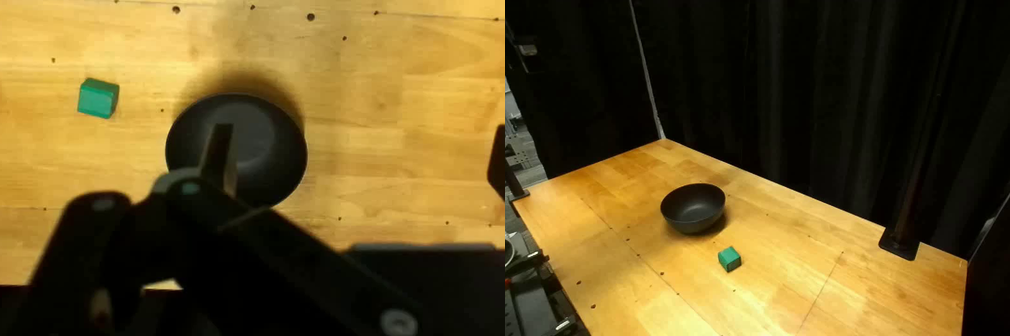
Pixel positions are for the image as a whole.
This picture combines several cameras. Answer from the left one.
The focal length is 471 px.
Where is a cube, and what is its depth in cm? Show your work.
Location: (98, 98)
Edges: (79, 94), (116, 102)
Size in the image = √((116 − 79)² + (102 − 94)²) = 38 px
Real size ≈ 3.8 cm
Depth = focal length × real size / size in the image = 471 × 3.8 / 38 = 47.1 cm
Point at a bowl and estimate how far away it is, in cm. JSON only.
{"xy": [279, 156], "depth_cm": 50.9}
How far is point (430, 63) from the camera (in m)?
0.478
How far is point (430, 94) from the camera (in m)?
0.494
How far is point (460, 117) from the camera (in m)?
0.506
